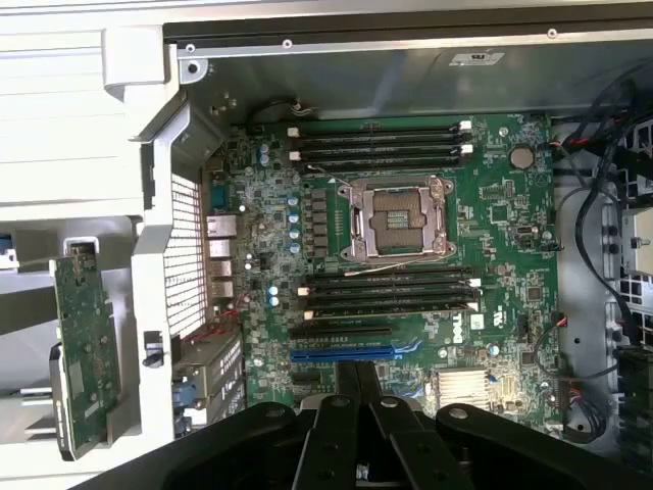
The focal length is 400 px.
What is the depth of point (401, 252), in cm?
35.6
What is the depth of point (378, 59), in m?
0.23
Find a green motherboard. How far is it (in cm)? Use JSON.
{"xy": [452, 303], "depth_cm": 35.4}
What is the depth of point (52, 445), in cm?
38.1
